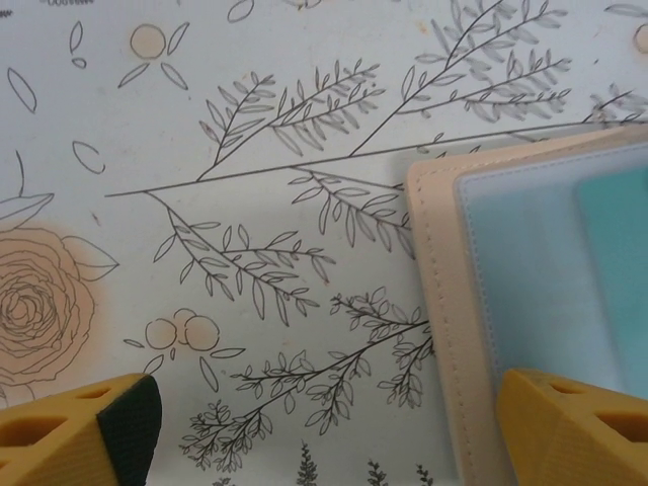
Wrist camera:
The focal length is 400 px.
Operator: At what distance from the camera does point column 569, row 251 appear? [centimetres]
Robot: 10.0 centimetres
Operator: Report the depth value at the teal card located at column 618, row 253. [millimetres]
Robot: 99 millimetres
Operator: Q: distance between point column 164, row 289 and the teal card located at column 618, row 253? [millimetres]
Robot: 116 millimetres
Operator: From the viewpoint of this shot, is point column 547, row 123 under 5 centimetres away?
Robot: nope
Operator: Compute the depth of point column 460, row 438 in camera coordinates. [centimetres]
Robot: 10.2 centimetres
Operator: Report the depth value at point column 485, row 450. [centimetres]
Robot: 10.1 centimetres
